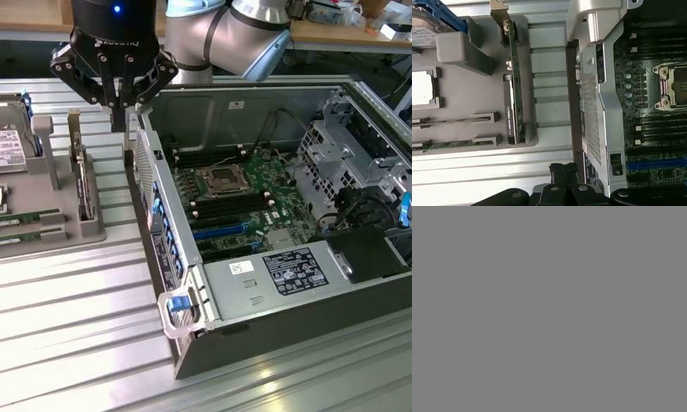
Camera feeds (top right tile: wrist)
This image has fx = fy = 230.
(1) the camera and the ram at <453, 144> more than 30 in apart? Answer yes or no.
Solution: no
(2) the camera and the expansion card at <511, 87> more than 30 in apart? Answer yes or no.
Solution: no
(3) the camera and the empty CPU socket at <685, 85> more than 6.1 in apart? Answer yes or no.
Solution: yes
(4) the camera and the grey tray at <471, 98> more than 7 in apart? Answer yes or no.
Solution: yes
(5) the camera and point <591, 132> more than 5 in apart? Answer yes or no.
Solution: yes
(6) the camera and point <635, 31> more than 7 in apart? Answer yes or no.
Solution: yes
